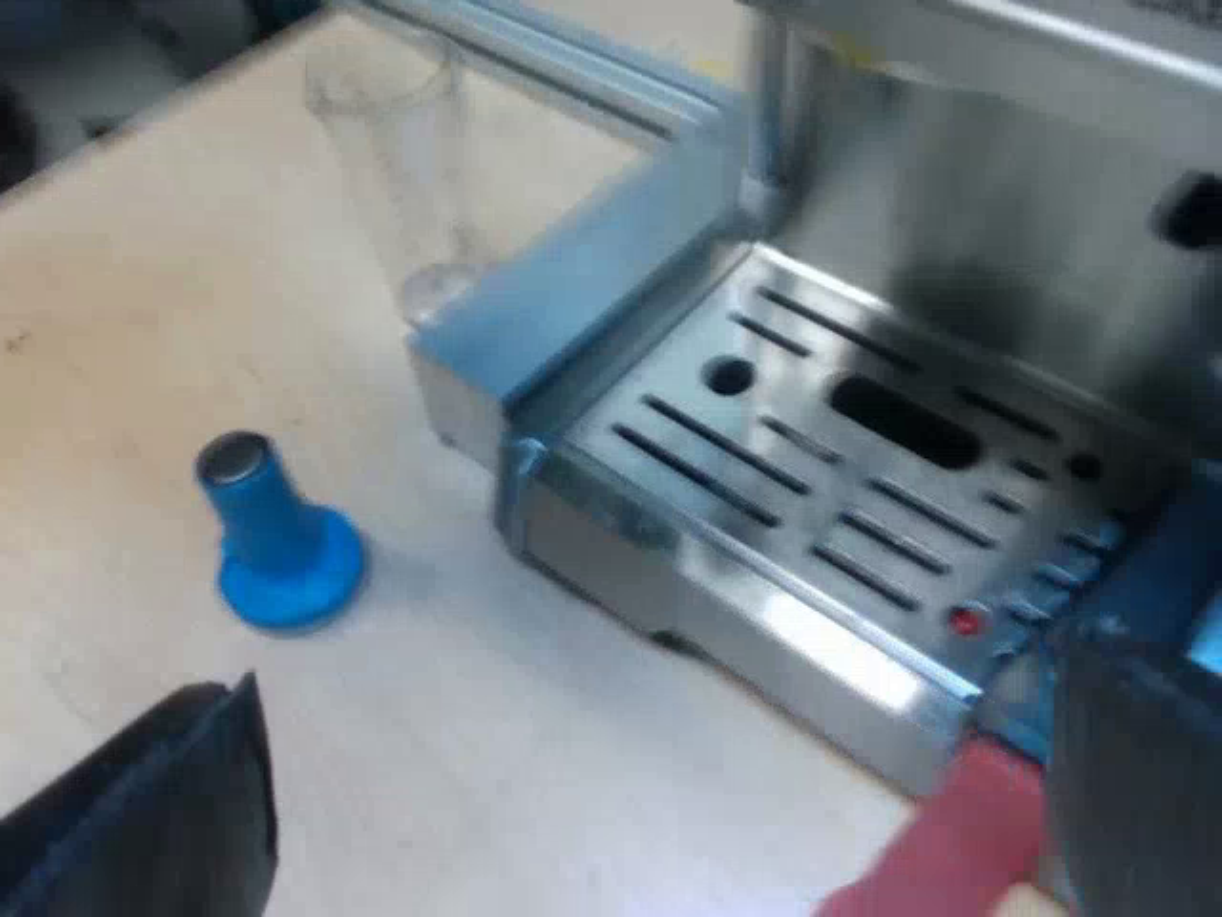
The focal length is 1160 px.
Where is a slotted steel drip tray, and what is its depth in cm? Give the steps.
Position in the image: (936, 501)
Edge pixels: (666, 338), (1083, 585)
Apparent span = sqrt((1083 - 666)^2 + (585 - 338)^2) = 485 px
True span: about 16.2 cm
Distance from the camera = focal length * true span / apparent span = 1160 * 16.2 / 485 = 38.7 cm
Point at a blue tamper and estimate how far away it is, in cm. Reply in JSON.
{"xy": [291, 572], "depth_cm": 38.7}
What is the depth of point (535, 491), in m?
0.380
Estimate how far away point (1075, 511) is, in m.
0.347
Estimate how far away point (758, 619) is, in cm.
33.7
